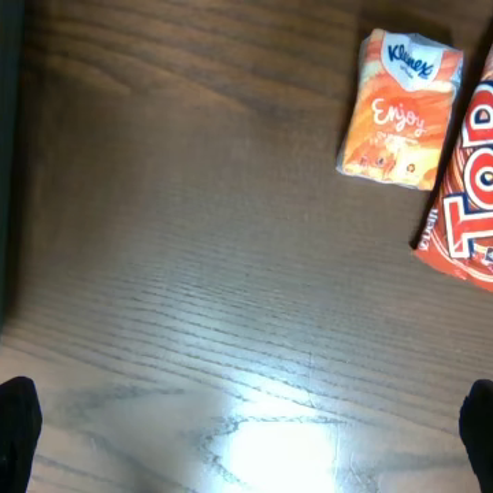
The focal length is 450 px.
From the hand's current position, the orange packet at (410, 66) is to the right.
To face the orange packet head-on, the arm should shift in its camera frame up.
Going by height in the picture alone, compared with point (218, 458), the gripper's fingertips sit higher.
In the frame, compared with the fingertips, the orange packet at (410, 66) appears higher.
